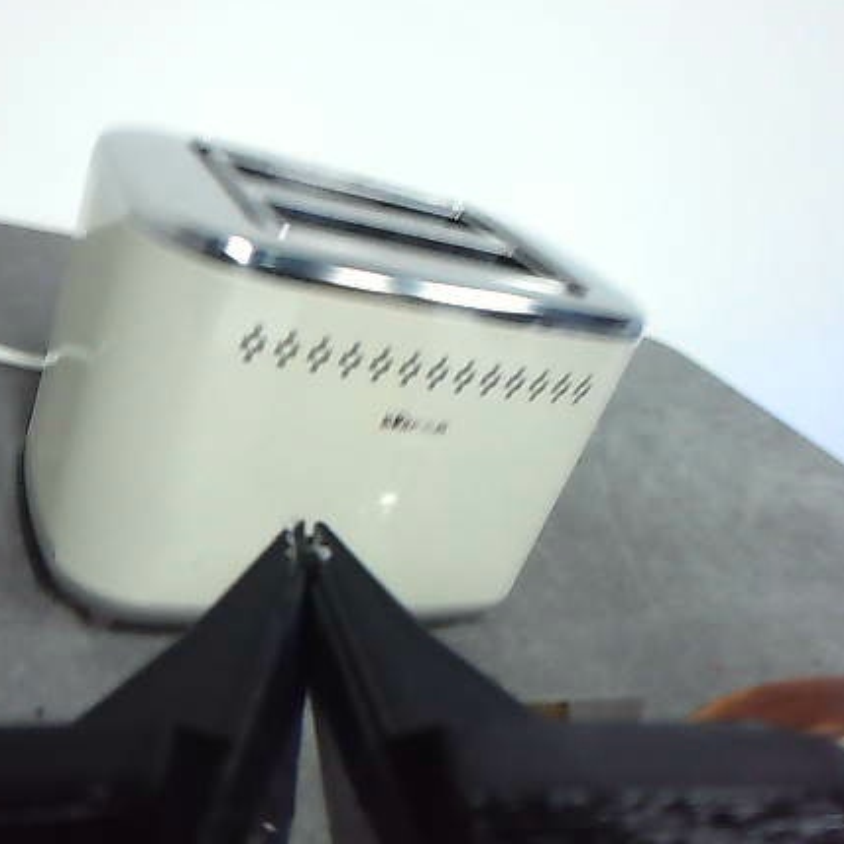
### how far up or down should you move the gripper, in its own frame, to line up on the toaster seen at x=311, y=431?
down by 69 mm

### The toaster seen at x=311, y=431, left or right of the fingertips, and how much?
right by 2 mm

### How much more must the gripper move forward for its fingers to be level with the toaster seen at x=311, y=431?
197 mm

